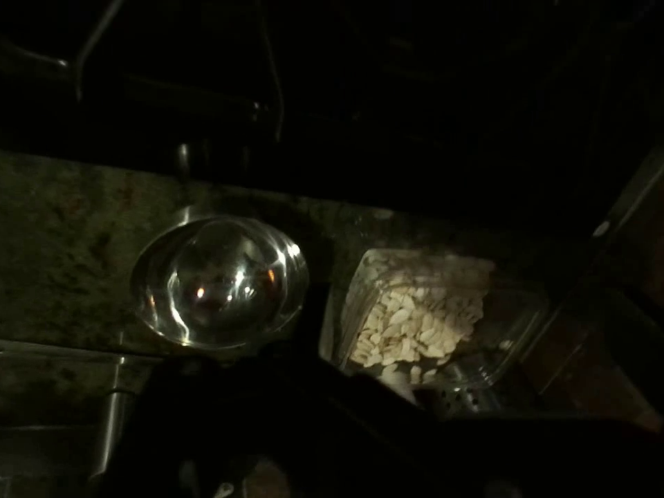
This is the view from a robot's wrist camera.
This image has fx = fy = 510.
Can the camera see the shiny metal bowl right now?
yes

